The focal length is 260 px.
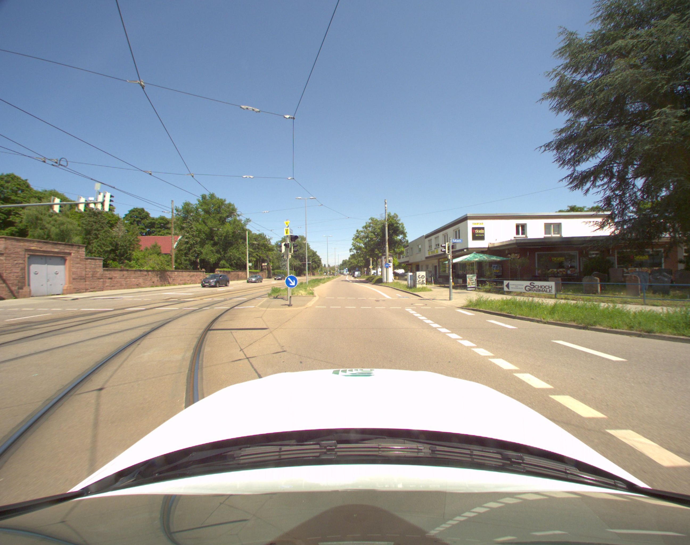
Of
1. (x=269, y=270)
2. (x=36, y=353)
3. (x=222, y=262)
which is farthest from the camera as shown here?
(x=269, y=270)

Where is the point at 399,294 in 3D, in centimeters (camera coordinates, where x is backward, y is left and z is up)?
(-1904, -370, -174)

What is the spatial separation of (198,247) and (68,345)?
44.7 metres

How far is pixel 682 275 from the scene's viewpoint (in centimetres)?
1322

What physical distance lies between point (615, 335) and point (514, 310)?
3.07 meters

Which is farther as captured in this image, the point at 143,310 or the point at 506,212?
the point at 506,212

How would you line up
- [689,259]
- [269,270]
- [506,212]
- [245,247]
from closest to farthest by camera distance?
[689,259] < [506,212] < [245,247] < [269,270]

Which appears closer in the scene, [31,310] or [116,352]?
[116,352]

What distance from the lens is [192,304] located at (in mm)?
14523

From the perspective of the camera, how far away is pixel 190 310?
12.0 meters

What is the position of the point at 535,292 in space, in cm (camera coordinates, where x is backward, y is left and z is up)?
(-1349, -970, -109)

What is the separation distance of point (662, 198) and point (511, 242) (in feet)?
27.9

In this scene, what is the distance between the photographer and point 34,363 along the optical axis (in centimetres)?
478

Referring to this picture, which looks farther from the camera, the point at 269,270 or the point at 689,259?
the point at 269,270

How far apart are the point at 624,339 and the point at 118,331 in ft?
43.7

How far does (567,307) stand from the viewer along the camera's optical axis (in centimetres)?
875

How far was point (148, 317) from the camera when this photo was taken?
400 inches

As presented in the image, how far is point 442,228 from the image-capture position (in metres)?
31.7

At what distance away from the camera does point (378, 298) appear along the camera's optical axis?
16.4 meters

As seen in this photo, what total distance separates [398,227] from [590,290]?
2683 cm

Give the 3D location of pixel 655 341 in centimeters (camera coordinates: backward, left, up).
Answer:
(-600, -710, -161)

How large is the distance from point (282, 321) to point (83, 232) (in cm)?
5468

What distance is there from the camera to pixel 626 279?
11.5 meters
